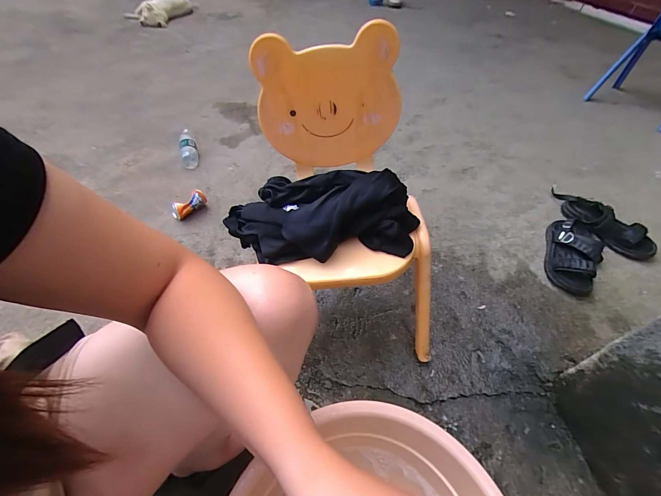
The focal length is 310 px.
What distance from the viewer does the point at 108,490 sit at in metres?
0.328

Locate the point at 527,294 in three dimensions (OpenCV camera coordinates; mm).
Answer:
(482, 114, 770)

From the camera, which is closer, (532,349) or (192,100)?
(532,349)

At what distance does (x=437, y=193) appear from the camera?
101.1cm

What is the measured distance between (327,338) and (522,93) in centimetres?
131.5

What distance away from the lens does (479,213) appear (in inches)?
36.76

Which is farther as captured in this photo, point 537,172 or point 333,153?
point 537,172

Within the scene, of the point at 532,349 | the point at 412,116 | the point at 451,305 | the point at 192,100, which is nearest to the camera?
the point at 532,349

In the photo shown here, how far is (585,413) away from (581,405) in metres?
0.013

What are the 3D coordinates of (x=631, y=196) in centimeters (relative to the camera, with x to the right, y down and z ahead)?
(86.0, -14.7, 89.7)

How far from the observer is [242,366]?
0.825ft

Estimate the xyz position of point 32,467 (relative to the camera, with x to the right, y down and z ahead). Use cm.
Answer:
(-17.5, 12.9, 18.4)

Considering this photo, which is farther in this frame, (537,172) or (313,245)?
(537,172)

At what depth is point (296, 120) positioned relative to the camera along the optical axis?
0.608 meters

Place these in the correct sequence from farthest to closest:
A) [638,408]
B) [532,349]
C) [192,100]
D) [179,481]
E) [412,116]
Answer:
[192,100]
[412,116]
[532,349]
[179,481]
[638,408]

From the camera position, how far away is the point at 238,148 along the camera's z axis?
1.219 metres

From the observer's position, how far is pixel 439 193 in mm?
1011

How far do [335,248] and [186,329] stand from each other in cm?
33.1

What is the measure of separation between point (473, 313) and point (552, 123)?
33.56 inches

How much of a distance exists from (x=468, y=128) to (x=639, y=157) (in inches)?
20.58

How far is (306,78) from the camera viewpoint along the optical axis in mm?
550

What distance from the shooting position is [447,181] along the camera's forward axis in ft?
3.385

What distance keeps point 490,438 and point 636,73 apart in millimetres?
1829
